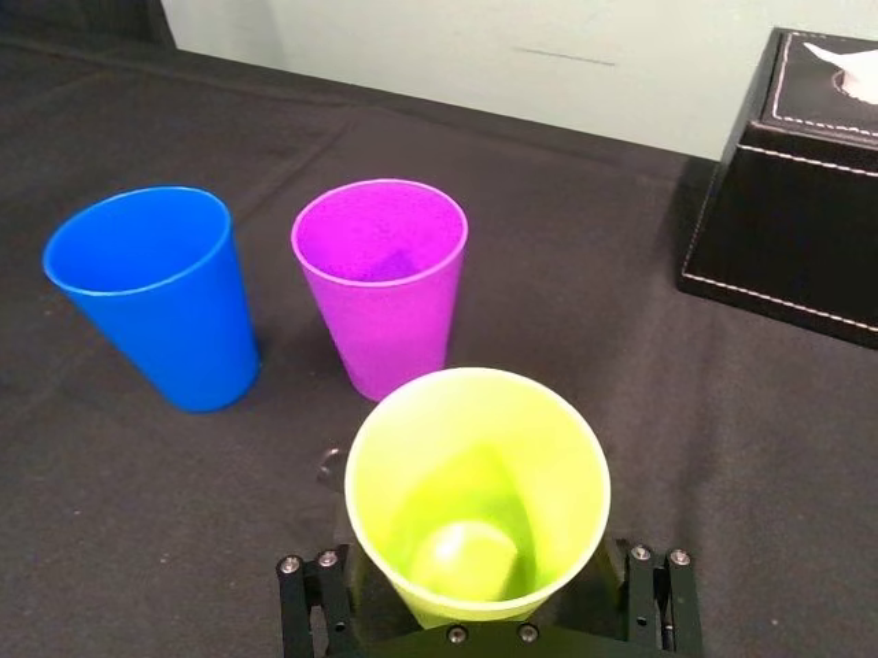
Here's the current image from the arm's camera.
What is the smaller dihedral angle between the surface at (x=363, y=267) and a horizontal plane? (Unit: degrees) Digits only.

87

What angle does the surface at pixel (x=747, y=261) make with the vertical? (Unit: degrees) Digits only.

1

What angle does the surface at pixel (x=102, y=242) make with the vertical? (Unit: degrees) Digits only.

12

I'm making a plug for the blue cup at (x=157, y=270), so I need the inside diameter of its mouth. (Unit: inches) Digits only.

2.3

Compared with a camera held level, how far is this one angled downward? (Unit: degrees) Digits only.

47

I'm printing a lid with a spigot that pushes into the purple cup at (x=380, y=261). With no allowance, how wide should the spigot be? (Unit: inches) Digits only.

2.4

